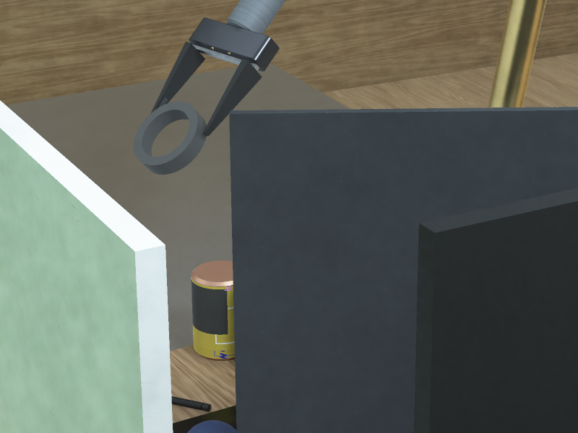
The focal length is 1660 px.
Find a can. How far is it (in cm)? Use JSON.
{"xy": [213, 310], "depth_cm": 207.0}
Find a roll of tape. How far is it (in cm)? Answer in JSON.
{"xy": [183, 151], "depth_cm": 220.8}
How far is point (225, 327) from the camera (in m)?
2.079
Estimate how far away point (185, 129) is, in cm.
291.3
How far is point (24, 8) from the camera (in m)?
4.579
